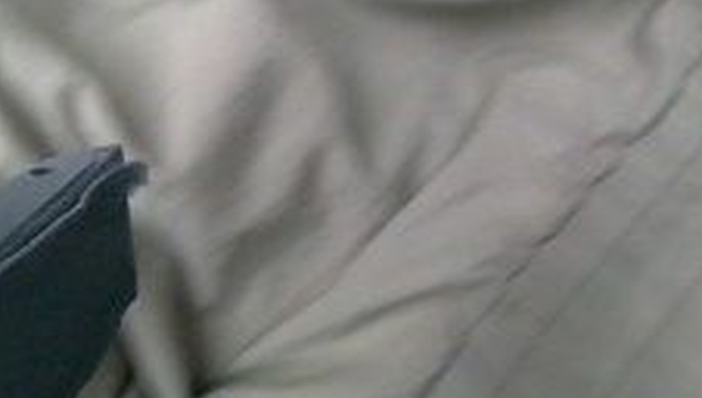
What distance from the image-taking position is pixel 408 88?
0.753 feet

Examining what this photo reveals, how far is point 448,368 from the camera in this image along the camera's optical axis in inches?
8.67

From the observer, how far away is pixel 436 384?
22.1cm

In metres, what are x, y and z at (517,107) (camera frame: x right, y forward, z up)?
(0.055, 0.220, 0.031)

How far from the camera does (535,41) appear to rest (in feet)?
0.721

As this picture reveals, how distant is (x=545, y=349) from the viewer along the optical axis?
0.698ft

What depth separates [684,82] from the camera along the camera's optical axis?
205 mm

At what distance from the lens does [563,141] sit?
21.4 centimetres

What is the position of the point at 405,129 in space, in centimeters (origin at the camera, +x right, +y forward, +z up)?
(1.9, 23.0, 2.4)

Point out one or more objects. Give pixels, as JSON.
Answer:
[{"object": "cloth", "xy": [358, 101]}]

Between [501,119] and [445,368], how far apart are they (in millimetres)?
84

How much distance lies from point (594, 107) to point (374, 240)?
8.5cm

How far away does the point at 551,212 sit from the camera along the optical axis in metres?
0.215

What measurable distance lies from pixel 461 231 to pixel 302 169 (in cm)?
5.7

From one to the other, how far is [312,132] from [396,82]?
0.110 ft
